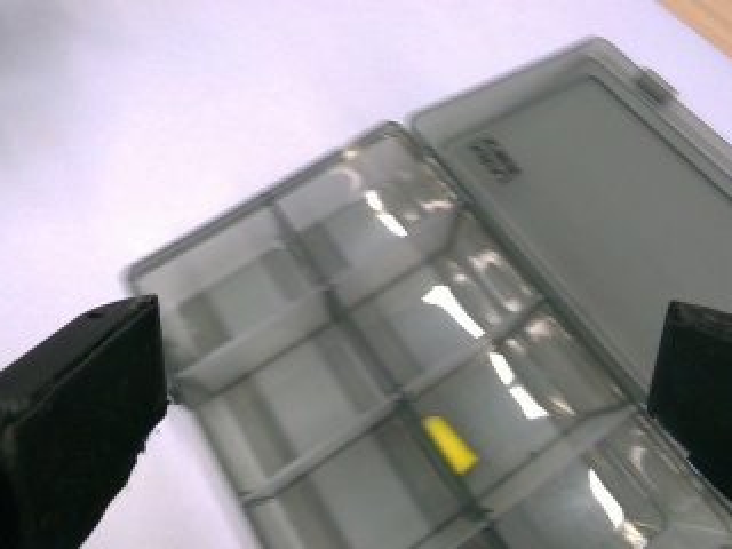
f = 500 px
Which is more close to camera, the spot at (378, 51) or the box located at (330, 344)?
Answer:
The box located at (330, 344).
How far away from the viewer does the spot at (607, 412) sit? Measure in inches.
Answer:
~7.4 inches.
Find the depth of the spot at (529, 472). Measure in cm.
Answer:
~19.9 centimetres.
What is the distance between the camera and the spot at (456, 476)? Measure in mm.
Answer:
~198 millimetres.
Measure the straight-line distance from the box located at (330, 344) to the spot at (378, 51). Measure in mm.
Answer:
~173 millimetres.
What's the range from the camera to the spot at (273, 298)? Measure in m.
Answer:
~0.230 metres.
